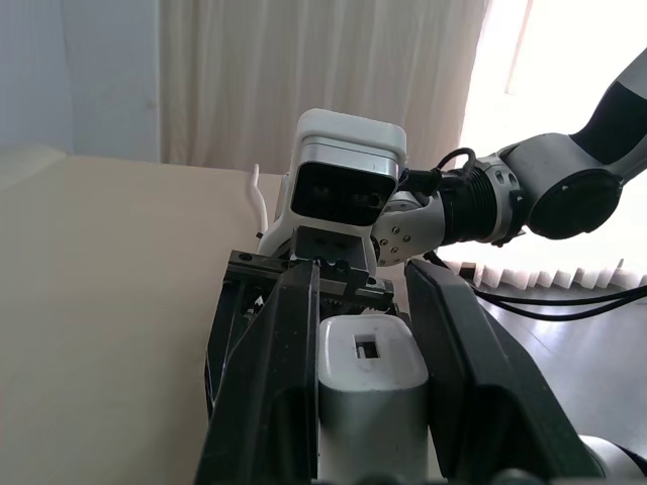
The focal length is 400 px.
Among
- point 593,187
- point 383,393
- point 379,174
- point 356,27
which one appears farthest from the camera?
point 356,27

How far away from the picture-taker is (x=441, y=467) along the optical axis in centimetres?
6.7

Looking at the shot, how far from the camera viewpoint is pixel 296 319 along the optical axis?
73 millimetres

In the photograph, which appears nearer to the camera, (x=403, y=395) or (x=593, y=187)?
(x=403, y=395)

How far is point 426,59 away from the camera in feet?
3.933

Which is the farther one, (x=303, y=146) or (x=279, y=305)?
(x=303, y=146)

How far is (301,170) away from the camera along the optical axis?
15.6 cm

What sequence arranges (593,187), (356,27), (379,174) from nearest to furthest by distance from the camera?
(379,174) < (593,187) < (356,27)

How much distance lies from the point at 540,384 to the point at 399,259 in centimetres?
21.8

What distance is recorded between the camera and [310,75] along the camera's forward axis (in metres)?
1.215

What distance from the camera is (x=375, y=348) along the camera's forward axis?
8.2 centimetres

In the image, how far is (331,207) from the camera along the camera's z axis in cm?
17.1

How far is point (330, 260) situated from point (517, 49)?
1.392m

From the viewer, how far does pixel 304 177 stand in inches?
6.21

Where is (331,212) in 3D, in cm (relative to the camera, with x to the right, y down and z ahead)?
(0.3, -1.4, 17.4)

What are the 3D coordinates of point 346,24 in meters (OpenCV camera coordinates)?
(0.067, -0.646, 1.156)

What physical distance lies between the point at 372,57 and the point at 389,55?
0.053 m

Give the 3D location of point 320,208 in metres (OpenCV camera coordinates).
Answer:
(-0.001, -0.016, 0.173)

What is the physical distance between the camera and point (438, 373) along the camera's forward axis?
0.071 m

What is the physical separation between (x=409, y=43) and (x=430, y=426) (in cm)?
129.5

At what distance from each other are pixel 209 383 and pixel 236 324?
0.080ft

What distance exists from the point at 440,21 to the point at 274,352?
133.1cm

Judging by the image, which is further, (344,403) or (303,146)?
(303,146)
